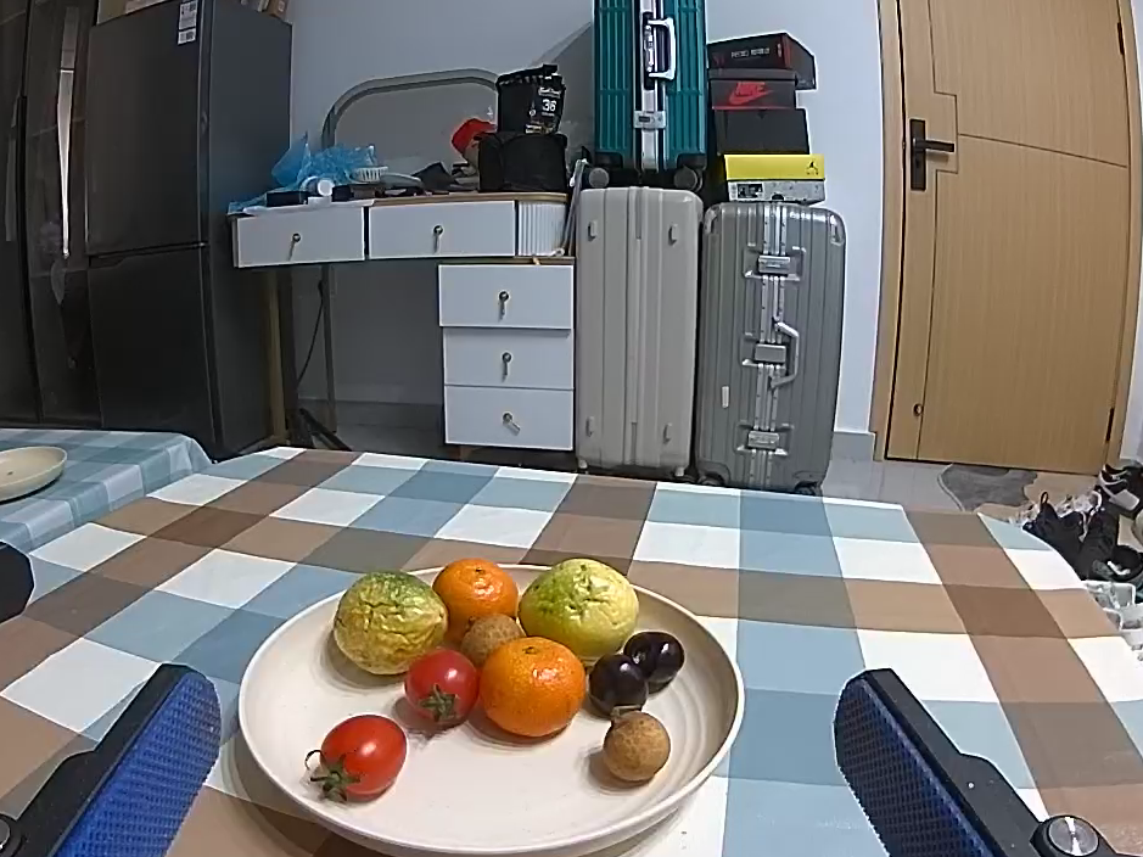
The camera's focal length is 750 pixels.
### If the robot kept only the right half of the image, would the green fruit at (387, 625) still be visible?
no

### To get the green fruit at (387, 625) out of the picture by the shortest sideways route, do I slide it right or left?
left

